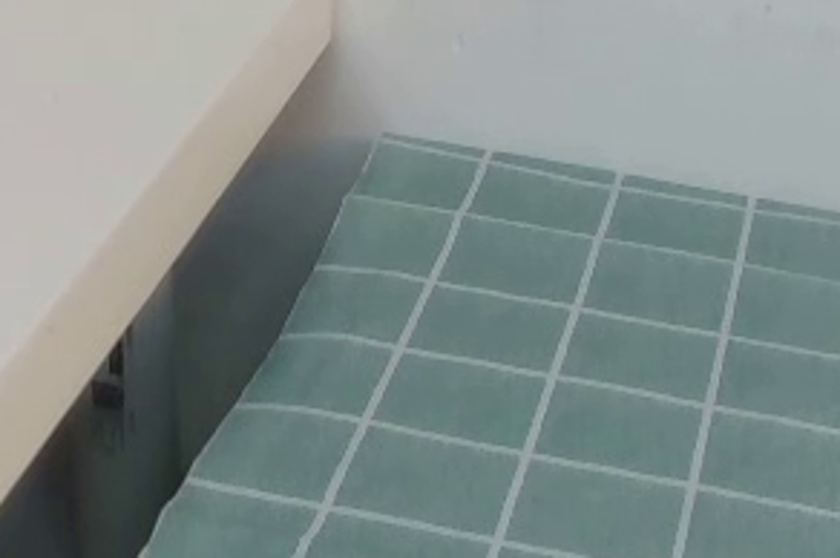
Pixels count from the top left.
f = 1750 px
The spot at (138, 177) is 62 millimetres above the work surface.
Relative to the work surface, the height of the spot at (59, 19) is 63 millimetres.
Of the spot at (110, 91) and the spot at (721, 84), the spot at (721, 84) is lower.
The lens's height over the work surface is 300 millimetres.
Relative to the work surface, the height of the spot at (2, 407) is 54 millimetres.
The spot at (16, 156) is 63 millimetres above the work surface.
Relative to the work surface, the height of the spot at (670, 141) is 16 millimetres.
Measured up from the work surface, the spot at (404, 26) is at 41 millimetres.
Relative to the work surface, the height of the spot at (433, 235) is 0 millimetres.
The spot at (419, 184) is 0 millimetres above the work surface.
